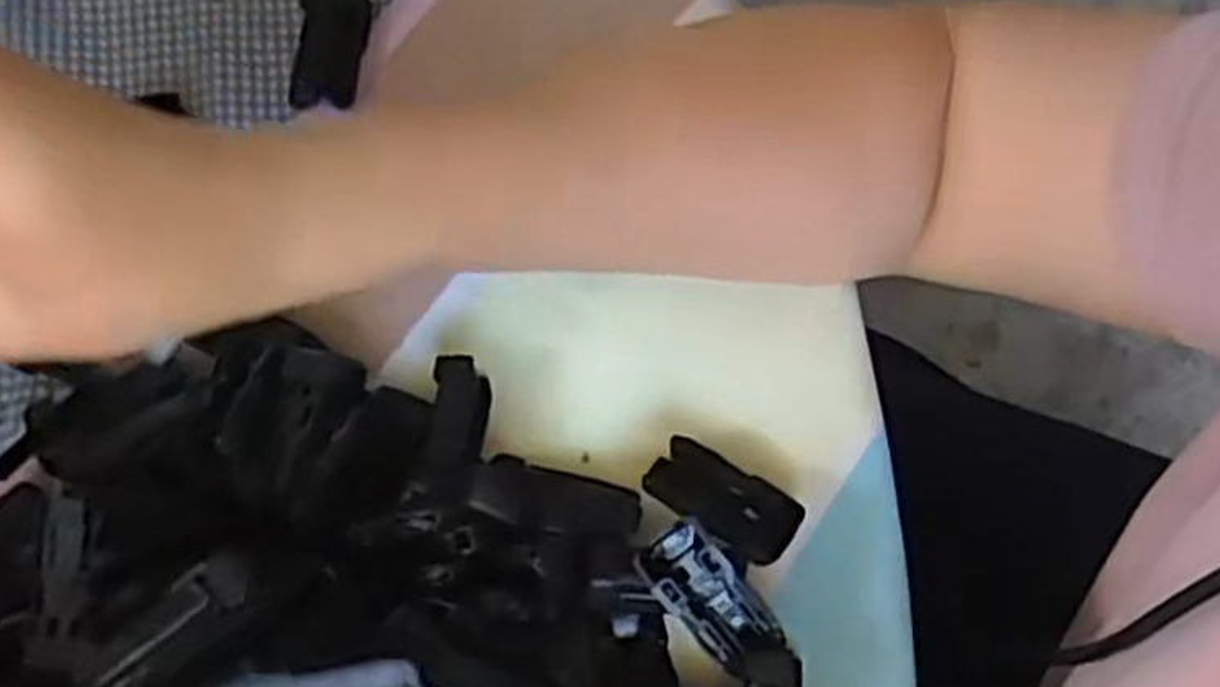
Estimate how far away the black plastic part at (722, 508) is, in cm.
34.4
